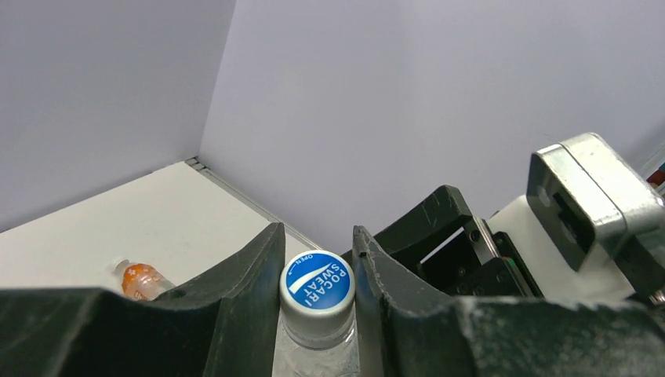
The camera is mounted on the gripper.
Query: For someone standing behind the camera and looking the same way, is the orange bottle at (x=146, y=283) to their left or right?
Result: left
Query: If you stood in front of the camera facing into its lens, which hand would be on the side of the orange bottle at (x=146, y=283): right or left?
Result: right
